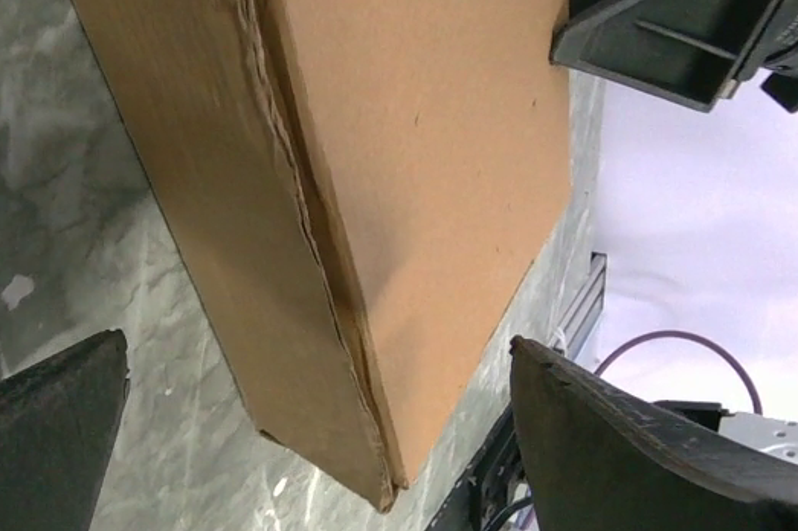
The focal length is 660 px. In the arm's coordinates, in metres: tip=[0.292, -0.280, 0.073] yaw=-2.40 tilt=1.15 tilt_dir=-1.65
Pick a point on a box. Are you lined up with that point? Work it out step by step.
Box: at (319, 32)
Going straight down, the gripper lands at: (134, 307)
Offset right in the image ≈ -0.006 m, ignoring height (the point only appears right of the landing spot because of the viewpoint)
Offset up in the image ≈ 0.067 m
Image right, in the arm's axes = (cos(yaw), sin(yaw)) = (cos(-2.40), sin(-2.40)) = (-0.737, -0.675)
Image up, in the arm's axes = (-sin(yaw), cos(yaw)) = (0.675, -0.737)
Move = offset right · image right + offset up · image up = -0.006 · (-0.737, -0.675) + 0.067 · (0.675, -0.737) = (0.050, -0.045) m
Target = tip + move = (0.292, -0.280) + (0.050, -0.045) = (0.342, -0.325) m
Distance to move = √(0.050² + (-0.045)²) = 0.067 m
Lined up (within 0.02 m)? 0.067 ≥ 0.02, so no
